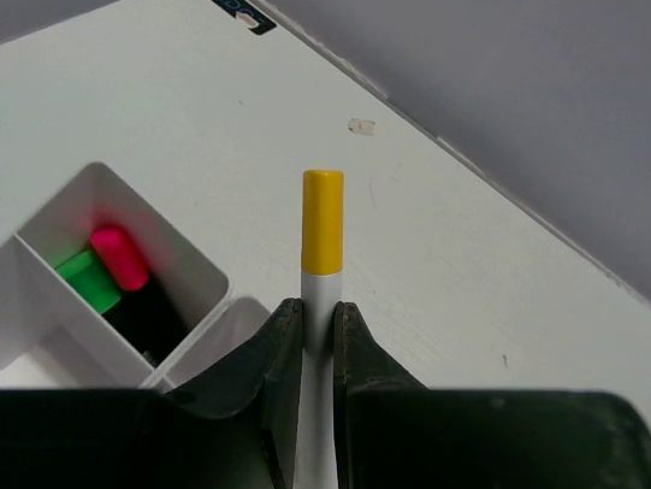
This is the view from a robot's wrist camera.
Less than 30 cm between the lens and the spot at pixel 160,49? no
Can you tell me whether the spot at pixel 15,153 or the spot at pixel 617,360 is closer to the camera? Reply in plain English. The spot at pixel 15,153 is closer to the camera.
Can you measure the spot at pixel 188,56 to the spot at pixel 15,153? A rough figure will do. Reply in plain English. About 19 cm.
Please compute the straight-line distance between the spot at pixel 45,266 and the spot at pixel 77,80. A rough figure will do. Reply in plain English. The distance is about 27 cm.
